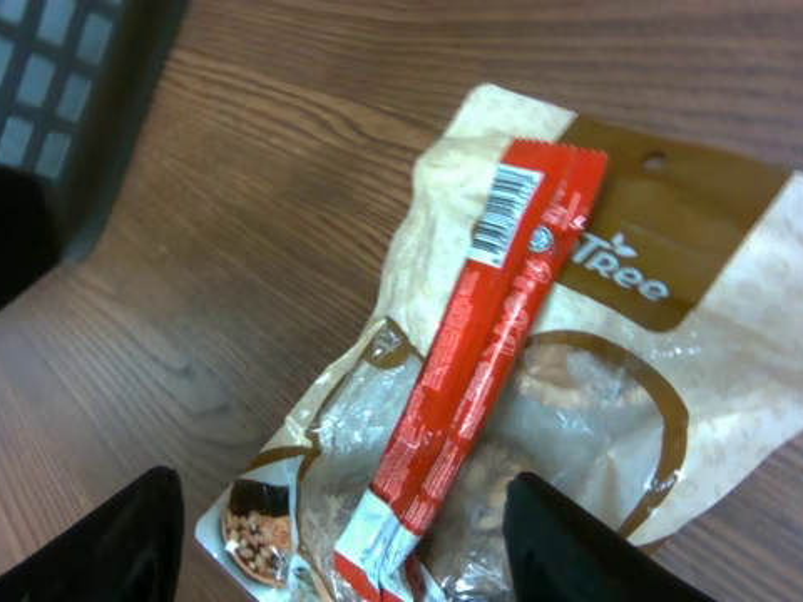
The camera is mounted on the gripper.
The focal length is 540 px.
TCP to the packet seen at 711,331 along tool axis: 5.6 cm.
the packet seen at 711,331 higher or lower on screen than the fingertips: Higher.
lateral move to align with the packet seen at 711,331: Right by 9.7 cm.
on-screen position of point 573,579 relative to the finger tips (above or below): Below.
